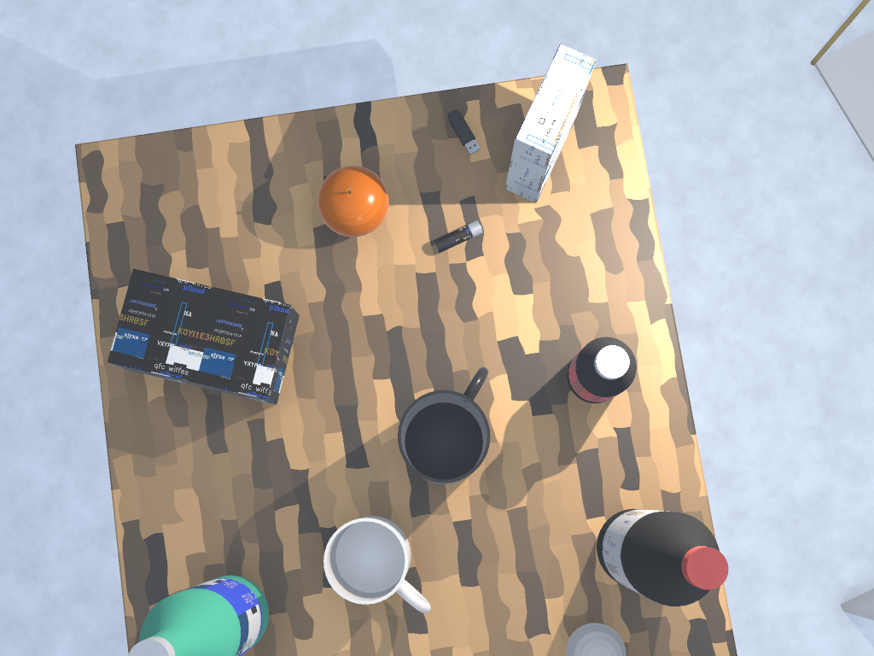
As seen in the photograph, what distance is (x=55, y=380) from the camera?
2.054 meters

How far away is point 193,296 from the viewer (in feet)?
3.461

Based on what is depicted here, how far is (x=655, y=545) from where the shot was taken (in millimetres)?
868

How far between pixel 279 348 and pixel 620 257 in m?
0.360

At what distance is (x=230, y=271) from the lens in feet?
3.695

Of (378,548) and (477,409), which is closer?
(477,409)

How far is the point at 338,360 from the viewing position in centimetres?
111.2

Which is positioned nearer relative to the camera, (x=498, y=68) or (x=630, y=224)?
(x=630, y=224)

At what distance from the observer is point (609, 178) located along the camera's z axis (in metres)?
1.138

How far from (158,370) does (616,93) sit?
548 millimetres

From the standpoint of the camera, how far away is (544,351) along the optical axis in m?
1.112

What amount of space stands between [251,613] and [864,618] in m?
1.394

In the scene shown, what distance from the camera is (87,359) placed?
6.759ft

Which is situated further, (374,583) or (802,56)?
(802,56)

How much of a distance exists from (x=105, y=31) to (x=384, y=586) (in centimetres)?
149.5

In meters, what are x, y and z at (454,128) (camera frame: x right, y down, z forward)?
(0.018, -0.207, 1.139)

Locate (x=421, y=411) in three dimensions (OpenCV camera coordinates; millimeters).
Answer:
(-16, 83, 1099)
